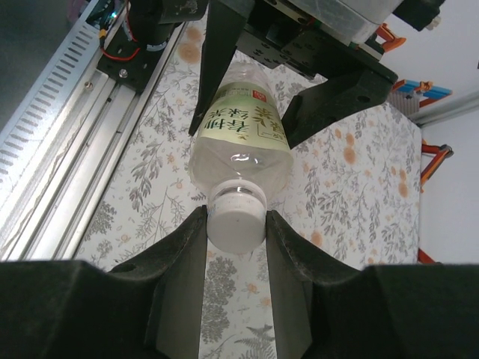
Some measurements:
measured depth of the white cap located at [236, 209] (centimeters): 13.4
the white cap located at [236, 209] ↔ the bottle located at [240, 166] distance (centimeters): 4.0
the white cap located at [236, 209]_width (centimeters): 2.7
